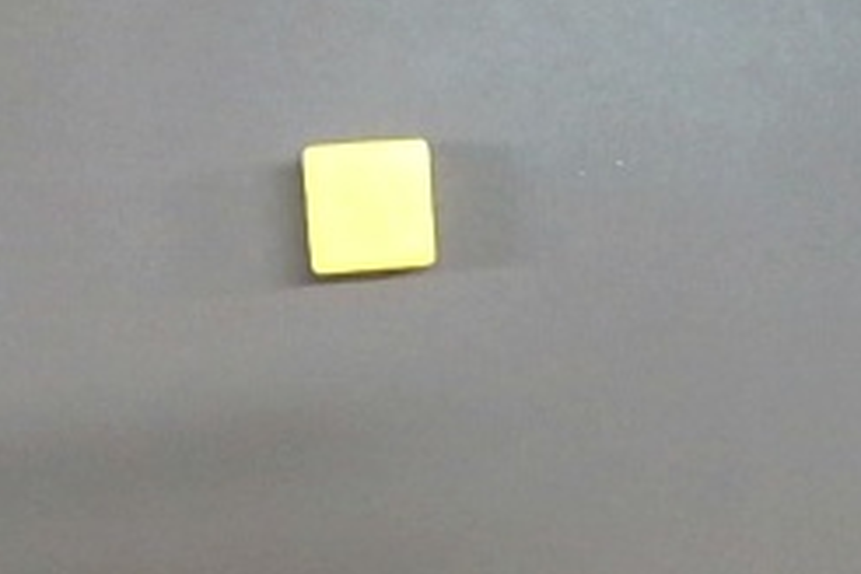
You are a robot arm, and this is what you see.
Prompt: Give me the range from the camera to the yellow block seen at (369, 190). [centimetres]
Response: 54.3 cm

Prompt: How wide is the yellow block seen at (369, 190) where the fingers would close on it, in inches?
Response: 2.0 in

